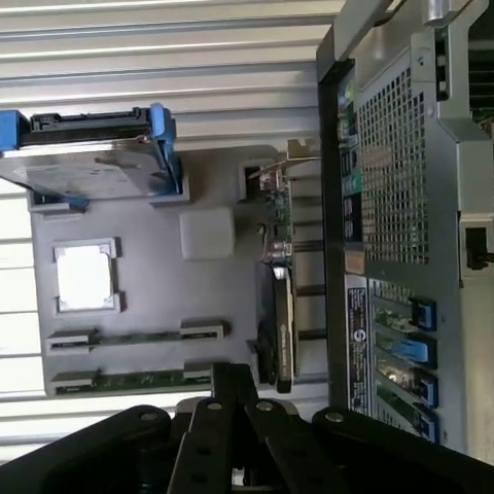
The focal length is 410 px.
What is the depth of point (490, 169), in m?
0.186
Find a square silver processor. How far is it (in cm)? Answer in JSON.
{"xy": [84, 276], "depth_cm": 33.7}
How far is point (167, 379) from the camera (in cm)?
34.0
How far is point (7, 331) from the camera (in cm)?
35.9
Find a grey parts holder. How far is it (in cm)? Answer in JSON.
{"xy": [198, 331], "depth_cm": 33.2}
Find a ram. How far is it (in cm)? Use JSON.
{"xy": [129, 378], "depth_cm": 34.4}
